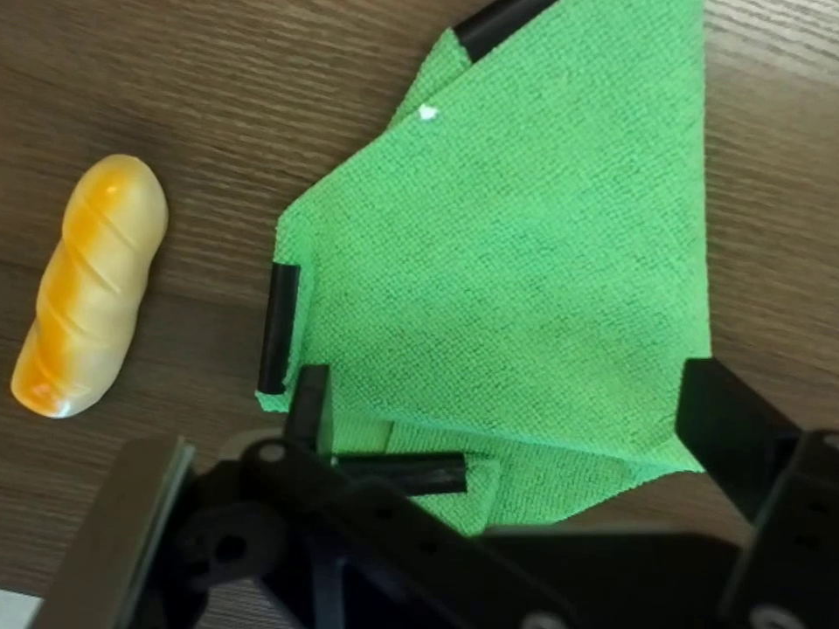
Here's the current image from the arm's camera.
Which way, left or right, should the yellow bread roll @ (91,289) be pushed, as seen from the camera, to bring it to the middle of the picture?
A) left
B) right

B) right

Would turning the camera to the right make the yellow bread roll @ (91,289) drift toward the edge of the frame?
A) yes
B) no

A) yes

